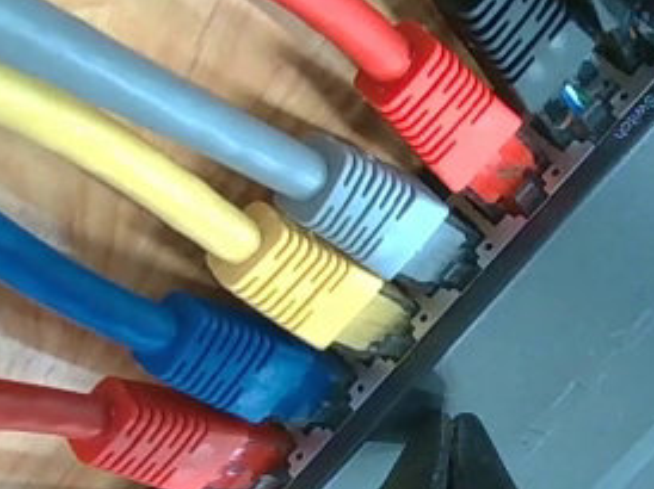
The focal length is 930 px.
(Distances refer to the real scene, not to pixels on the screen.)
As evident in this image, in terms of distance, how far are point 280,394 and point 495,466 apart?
0.03 metres

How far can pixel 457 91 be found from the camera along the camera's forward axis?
11.8cm

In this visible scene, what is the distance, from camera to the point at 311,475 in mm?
144

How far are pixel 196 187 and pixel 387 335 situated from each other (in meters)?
0.04

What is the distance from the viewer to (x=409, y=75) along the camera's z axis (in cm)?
11.3

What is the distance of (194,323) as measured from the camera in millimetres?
121

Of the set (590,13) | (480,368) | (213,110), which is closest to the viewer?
(213,110)

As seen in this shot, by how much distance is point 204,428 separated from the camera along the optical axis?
13.1cm

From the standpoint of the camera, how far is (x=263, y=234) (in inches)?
4.65

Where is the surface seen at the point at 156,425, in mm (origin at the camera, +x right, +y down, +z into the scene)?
(-22, 24, 126)

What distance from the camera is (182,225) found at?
0.11 meters

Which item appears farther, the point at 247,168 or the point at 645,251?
the point at 645,251

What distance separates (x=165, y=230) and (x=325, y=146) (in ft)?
0.09

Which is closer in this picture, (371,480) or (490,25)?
(490,25)

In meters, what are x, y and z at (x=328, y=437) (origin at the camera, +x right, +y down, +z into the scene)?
(0.000, 0.030, 0.144)

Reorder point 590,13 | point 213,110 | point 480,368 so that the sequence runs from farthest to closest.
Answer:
1. point 480,368
2. point 590,13
3. point 213,110

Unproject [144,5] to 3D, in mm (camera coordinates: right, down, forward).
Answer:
(-19, -26, 106)

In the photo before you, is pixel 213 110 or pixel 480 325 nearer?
pixel 213 110

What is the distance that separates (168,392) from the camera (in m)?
0.13

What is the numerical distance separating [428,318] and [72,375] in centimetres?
5.1

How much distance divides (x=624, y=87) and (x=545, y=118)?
14mm

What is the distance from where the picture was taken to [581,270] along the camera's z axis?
0.472 feet
